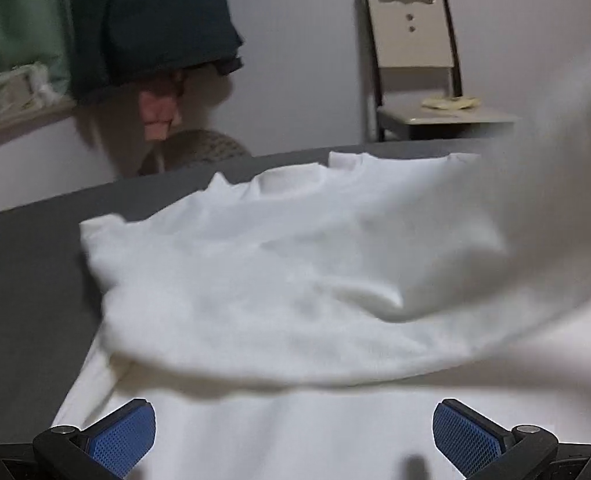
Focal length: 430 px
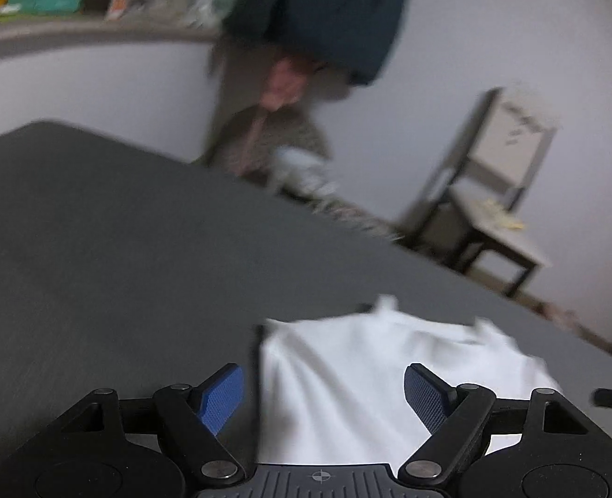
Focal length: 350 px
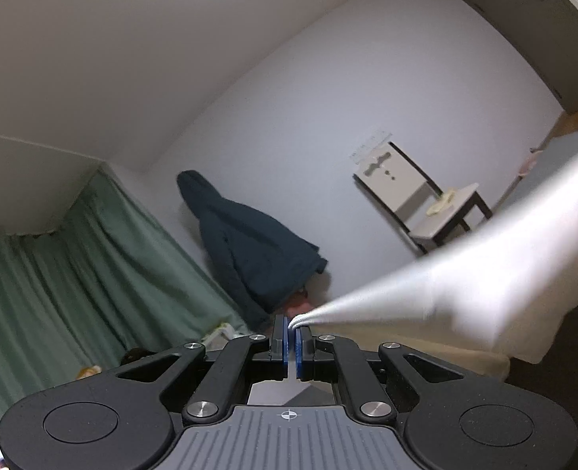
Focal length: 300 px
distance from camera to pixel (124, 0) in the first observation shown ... 1.23 m
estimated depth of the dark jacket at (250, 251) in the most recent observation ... 1.74 m
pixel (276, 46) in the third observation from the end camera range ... 1.90 m
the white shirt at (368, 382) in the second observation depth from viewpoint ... 0.26 m
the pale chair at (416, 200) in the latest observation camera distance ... 2.19 m
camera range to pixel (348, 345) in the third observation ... 0.11 m
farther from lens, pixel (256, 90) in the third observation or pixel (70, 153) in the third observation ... pixel (256, 90) in the third observation
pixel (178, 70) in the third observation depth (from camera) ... 1.73 m
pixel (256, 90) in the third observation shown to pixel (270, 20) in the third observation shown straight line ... 0.63 m
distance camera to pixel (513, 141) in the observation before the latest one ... 1.60 m
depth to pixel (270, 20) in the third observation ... 1.94 m
